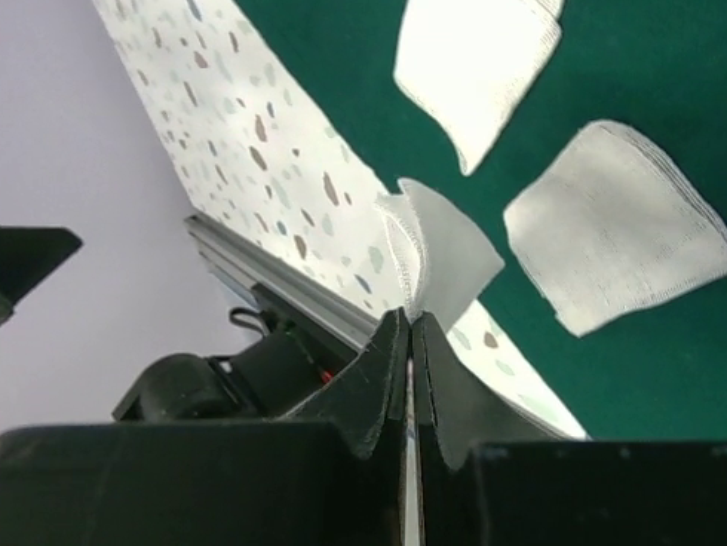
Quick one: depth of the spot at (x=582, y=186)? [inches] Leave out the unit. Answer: 6.3
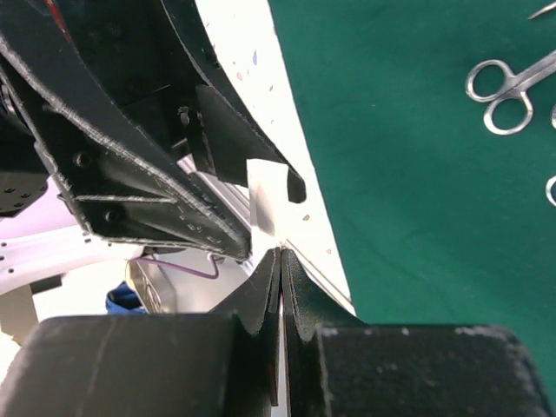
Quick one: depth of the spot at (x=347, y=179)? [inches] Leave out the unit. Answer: 14.1
